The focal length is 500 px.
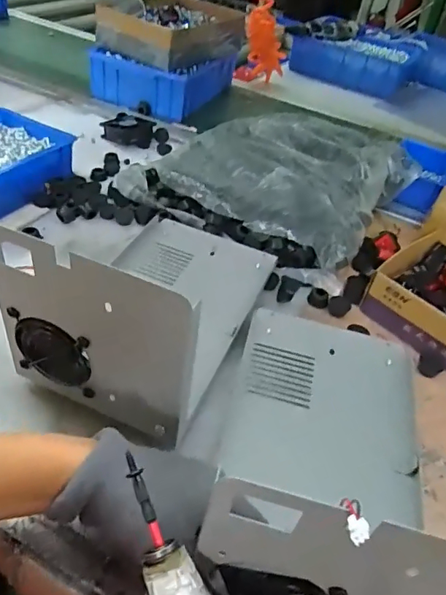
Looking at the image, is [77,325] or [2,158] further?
[2,158]

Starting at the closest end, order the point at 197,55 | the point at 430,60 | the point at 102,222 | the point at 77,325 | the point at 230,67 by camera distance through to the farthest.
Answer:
1. the point at 77,325
2. the point at 102,222
3. the point at 197,55
4. the point at 230,67
5. the point at 430,60

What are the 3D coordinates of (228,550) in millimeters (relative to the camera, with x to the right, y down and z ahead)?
(3, 132, 264)

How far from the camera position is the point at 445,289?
573 millimetres

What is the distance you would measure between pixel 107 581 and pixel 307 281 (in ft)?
1.205

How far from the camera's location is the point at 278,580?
276 millimetres

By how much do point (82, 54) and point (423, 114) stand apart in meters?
0.824

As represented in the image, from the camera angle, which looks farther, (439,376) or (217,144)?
(217,144)

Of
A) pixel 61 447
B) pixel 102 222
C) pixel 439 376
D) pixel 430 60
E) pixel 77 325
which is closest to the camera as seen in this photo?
pixel 61 447

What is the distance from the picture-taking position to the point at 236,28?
97.1 cm

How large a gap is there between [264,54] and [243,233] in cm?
71.4

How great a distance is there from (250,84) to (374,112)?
0.972 feet

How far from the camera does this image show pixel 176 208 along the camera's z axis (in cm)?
64.3

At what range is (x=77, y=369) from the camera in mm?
389

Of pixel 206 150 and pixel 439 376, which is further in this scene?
pixel 206 150

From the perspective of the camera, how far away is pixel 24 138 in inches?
27.43

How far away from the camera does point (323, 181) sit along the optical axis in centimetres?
66.4

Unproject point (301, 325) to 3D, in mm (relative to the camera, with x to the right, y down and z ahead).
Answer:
(79, 28, 509)

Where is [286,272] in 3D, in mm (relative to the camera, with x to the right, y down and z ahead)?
(75, -30, 593)

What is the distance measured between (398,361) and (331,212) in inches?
8.36

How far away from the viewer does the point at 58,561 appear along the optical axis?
0.338 metres

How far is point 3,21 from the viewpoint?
4.173 ft

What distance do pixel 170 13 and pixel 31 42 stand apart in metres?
0.426
